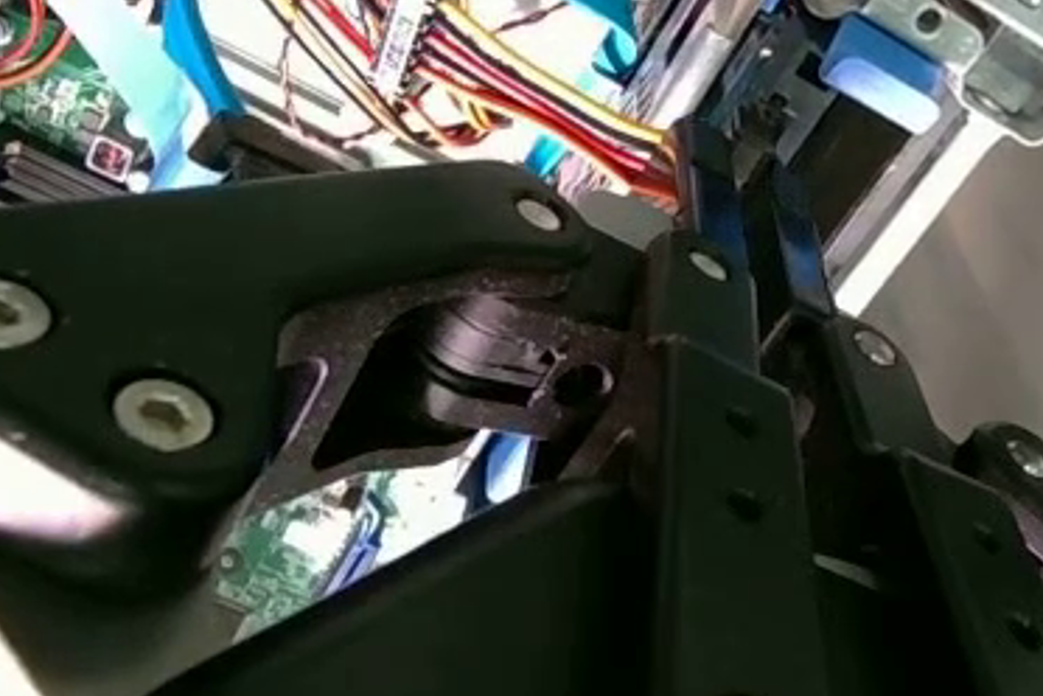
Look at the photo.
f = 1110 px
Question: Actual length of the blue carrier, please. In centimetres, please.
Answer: 1.7cm

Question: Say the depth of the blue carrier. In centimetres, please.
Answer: 14.9cm

